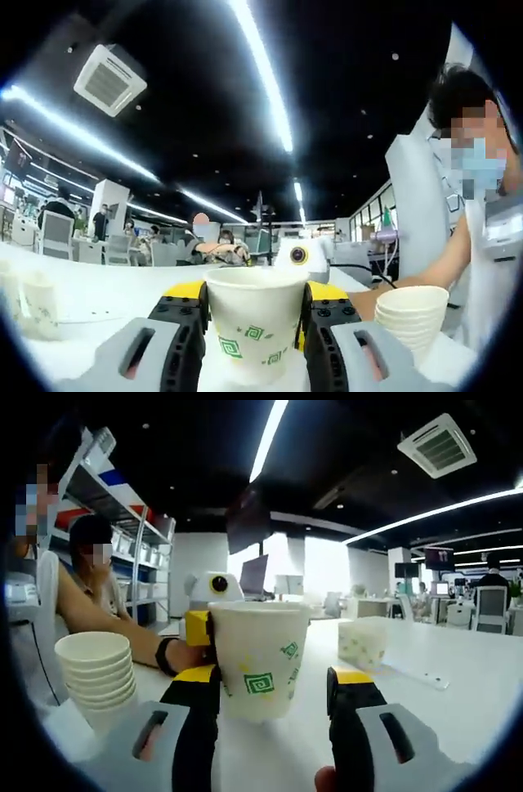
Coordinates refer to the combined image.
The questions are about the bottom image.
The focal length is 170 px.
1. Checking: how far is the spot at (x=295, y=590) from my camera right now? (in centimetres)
~486.9 centimetres
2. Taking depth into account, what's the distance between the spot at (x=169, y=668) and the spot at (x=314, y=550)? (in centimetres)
~555.1 centimetres
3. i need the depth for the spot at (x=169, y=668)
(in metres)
~0.234 metres
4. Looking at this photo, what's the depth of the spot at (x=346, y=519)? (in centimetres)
~419.3 centimetres
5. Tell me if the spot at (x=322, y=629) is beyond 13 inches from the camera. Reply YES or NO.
YES
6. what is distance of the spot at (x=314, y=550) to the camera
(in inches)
~211.6 inches
